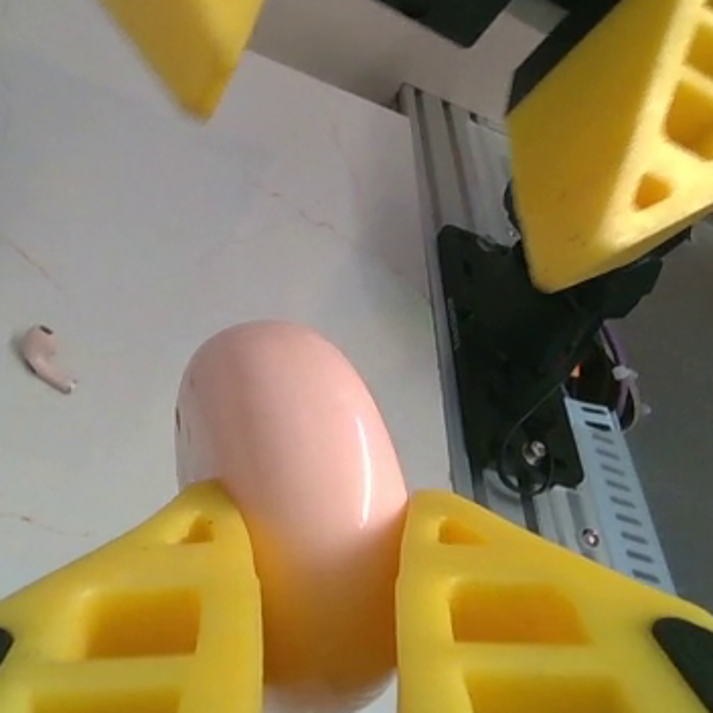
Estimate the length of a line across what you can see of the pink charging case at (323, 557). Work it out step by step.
True size: about 4.4 cm
Edge pixels: (231, 326), (377, 691)
Apparent size = sqrt((377 - 231)^2 + (691 - 326)^2) = 393 px
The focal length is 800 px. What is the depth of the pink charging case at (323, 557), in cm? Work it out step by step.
Distance from the camera = focal length * true size / apparent size = 800 * 4.4 / 393 = 9.0 cm
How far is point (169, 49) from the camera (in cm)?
11.0
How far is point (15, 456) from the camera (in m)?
0.32
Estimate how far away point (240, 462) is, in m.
0.09
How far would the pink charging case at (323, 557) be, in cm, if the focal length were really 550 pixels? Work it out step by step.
Distance from the camera = focal length * true size / apparent size = 550 * 4.4 / 393 = 6.2 cm
